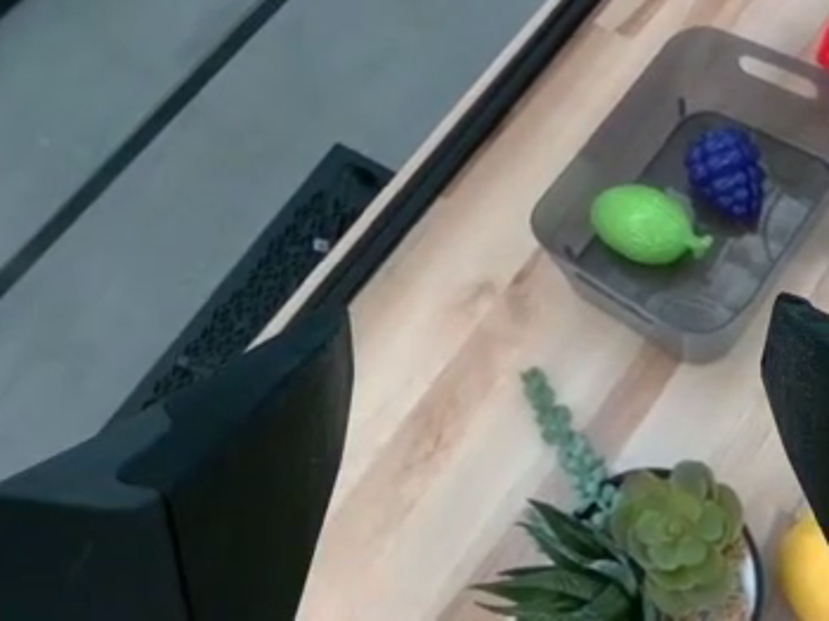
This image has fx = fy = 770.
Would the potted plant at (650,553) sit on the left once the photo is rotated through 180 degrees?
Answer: yes
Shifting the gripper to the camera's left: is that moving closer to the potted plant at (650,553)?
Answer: no
